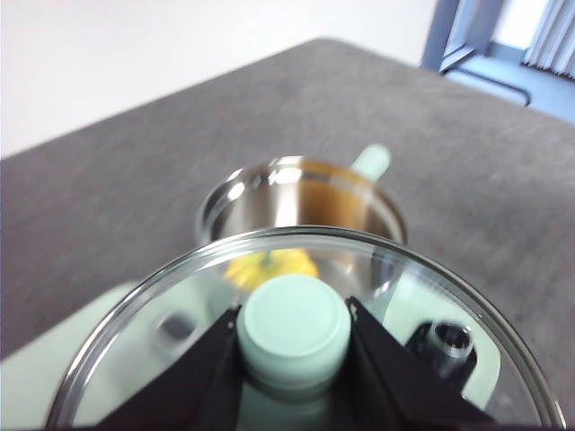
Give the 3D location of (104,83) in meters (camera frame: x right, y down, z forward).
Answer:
(-0.291, -0.203, 0.631)

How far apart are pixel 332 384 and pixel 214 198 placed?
0.236 m

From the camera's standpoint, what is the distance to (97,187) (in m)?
0.532

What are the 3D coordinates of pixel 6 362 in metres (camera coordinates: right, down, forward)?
(-0.188, 0.096, 0.267)

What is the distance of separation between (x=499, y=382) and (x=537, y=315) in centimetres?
34.1

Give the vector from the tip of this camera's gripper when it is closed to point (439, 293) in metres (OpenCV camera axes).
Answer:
(0.060, 0.005, 0.036)

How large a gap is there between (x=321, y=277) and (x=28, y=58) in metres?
0.548

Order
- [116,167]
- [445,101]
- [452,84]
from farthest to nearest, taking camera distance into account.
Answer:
[452,84] > [445,101] > [116,167]

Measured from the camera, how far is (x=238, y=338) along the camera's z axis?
0.327ft

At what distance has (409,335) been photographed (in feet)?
0.610

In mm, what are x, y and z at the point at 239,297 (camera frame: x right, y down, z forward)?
(-23, 35, 174)

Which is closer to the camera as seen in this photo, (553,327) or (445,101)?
(553,327)

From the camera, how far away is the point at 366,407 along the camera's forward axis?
0.087 metres

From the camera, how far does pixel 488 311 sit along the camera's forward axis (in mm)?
156

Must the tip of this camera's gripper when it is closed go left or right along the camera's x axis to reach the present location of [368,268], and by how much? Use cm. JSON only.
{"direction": "right", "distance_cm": 3.4}

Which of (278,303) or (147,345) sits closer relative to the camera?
(278,303)

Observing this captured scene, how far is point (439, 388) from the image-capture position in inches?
2.95

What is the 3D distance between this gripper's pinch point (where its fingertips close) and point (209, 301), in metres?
0.062

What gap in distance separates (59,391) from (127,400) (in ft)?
0.275

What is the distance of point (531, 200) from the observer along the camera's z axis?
56.9cm

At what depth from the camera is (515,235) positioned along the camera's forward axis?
51.5cm

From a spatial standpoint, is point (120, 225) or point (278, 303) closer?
point (278, 303)

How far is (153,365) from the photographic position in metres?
0.164

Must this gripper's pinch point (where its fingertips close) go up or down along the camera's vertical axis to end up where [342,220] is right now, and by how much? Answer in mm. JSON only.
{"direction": "up", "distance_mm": 23}

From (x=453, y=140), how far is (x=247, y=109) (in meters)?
0.350

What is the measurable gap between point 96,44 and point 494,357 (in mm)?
645

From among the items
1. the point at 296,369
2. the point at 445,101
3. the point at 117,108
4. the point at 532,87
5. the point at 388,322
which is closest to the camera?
the point at 296,369
